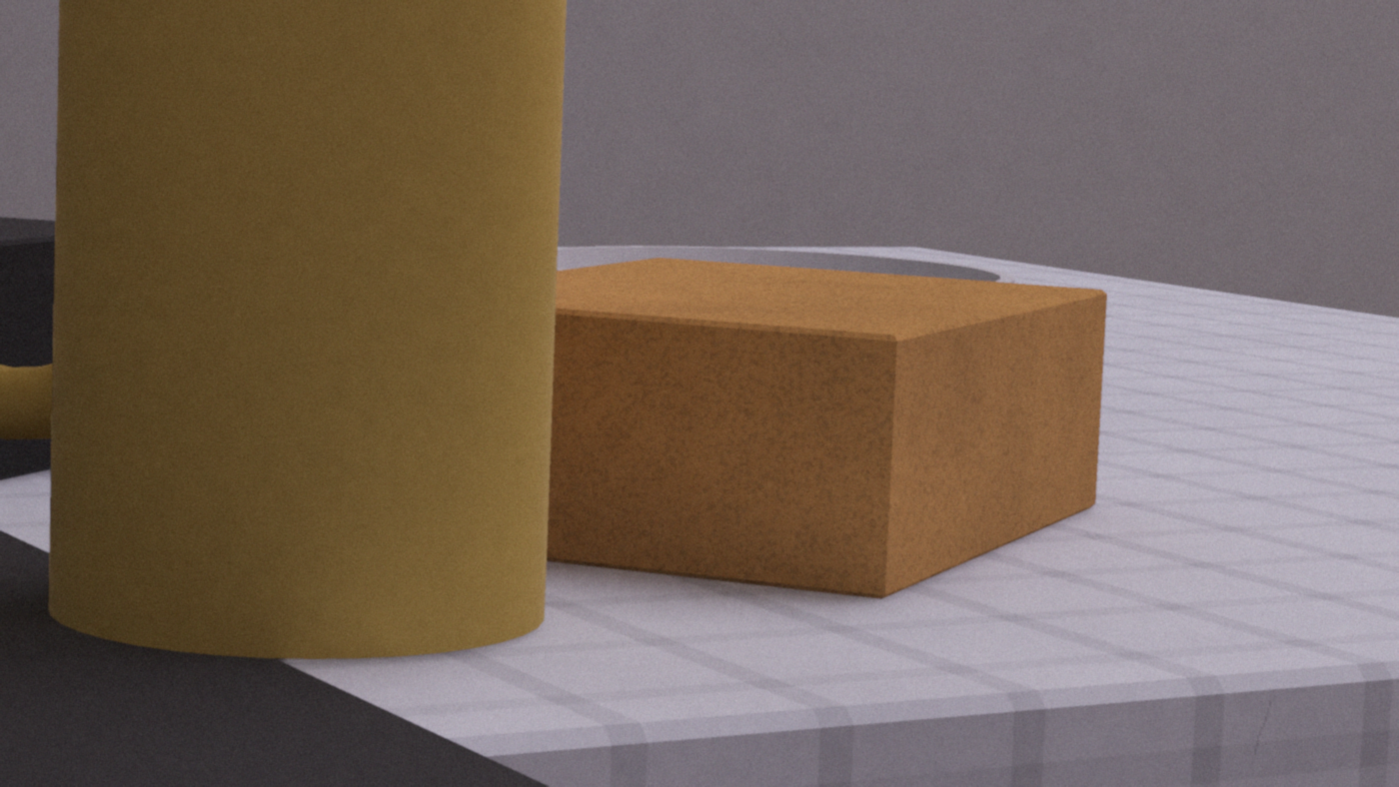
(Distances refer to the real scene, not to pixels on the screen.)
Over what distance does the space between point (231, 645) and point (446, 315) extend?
0.05 m

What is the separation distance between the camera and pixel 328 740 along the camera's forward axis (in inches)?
14.46

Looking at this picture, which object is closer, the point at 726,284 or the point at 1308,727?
the point at 1308,727

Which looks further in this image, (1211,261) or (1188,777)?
(1211,261)

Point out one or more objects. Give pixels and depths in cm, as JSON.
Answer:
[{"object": "box", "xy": [814, 420], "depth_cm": 47.4}]

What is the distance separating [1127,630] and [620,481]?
8.0cm

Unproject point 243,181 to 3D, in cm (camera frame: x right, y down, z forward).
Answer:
(-5.7, -2.6, 40.5)

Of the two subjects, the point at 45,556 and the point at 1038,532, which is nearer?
the point at 45,556

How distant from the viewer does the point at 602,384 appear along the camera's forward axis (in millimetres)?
487

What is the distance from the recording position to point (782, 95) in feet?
12.07

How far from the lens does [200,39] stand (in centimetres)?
40.5

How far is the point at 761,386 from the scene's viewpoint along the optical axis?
1.565 ft

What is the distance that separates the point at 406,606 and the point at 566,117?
3.29m

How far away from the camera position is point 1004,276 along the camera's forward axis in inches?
26.23

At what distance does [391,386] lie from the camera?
1.349ft

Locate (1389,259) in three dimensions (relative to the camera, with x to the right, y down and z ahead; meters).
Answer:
(0.782, -0.152, 3.701)

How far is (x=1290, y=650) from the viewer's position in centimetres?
44.7

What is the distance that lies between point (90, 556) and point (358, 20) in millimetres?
78
